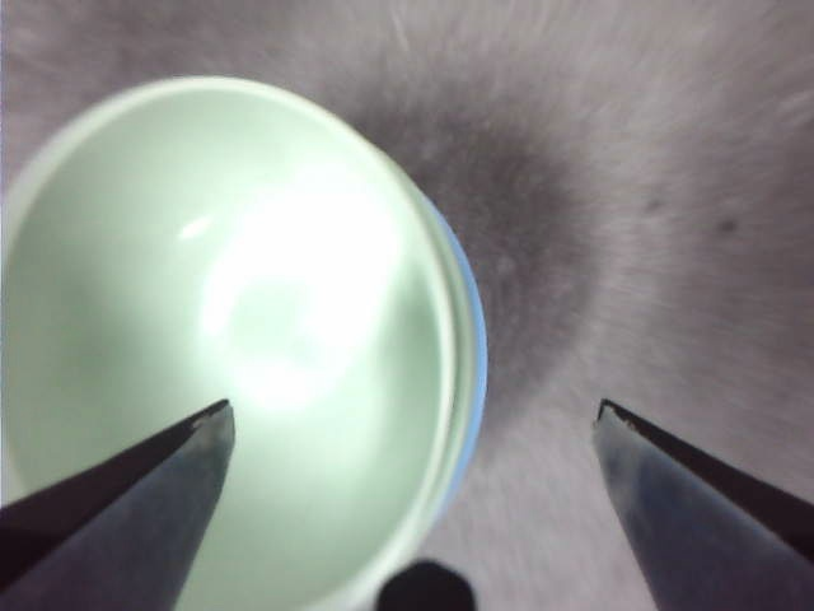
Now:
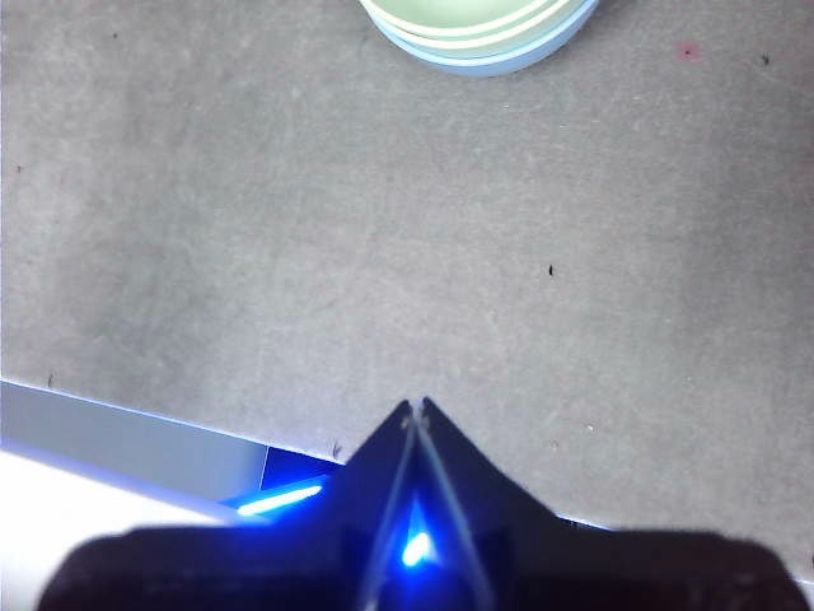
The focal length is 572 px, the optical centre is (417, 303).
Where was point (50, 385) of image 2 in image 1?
out of view
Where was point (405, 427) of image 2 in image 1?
on the gripper
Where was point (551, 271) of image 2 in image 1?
out of view
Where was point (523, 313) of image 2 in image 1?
out of view
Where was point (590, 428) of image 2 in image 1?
out of view
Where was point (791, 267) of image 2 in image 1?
out of view
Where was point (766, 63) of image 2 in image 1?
out of view
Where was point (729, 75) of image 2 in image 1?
out of view
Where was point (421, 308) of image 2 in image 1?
out of view
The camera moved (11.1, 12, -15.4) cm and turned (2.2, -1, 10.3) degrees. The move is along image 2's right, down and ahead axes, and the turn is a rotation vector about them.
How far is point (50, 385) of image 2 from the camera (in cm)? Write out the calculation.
Match in image 1: out of view, so can't triangulate
Estimated depth ≈ 40.5 cm
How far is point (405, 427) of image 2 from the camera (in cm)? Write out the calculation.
Match in image 1: it moves with the camera, so can't triangulate
Estimated depth ≈ 11.3 cm
